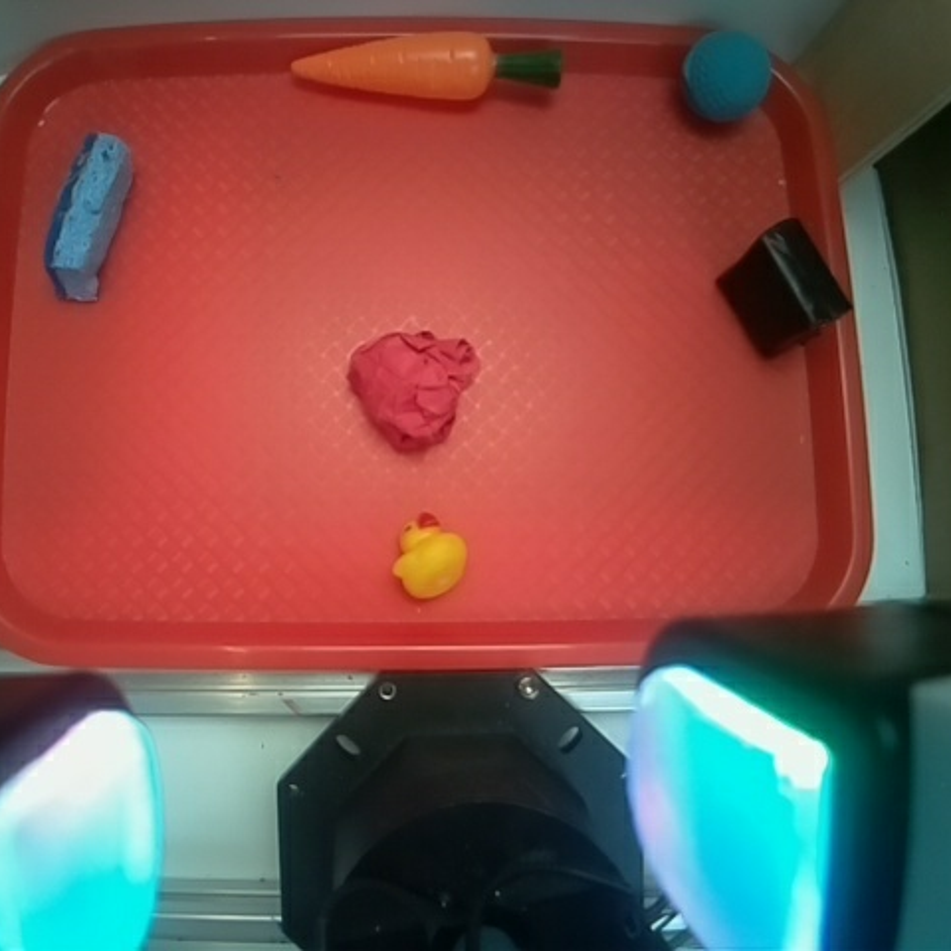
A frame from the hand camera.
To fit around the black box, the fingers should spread 4.6 centimetres.
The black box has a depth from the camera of 26.7 centimetres.
